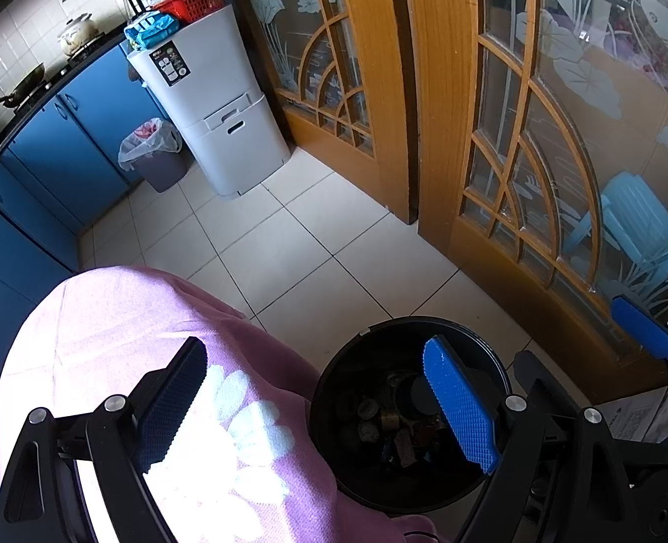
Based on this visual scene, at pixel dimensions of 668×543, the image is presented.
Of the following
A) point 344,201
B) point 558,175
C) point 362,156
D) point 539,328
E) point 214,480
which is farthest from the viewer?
point 344,201

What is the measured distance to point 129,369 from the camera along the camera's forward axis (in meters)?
0.203

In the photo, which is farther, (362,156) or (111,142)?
(111,142)

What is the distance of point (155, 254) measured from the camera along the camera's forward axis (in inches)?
42.94

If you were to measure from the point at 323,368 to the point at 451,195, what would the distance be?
0.529 meters

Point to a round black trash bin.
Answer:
[355, 484]

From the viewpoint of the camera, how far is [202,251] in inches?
41.10

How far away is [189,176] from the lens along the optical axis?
4.243 feet

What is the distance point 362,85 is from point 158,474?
29.55 inches

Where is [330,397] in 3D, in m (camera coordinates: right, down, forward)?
(-0.002, 0.153, 0.350)

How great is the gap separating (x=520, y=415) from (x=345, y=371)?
1.004ft

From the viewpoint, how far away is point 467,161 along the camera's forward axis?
529 millimetres

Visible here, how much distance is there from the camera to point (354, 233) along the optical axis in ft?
3.117

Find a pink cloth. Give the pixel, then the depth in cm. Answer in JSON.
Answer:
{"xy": [117, 321], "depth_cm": 22.8}

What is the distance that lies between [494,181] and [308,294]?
1.911ft

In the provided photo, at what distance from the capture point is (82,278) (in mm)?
269

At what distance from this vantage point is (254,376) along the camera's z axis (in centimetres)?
19.4

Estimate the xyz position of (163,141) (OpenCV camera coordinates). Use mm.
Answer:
(-751, -579, 1115)

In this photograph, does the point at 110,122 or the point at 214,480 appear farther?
the point at 110,122
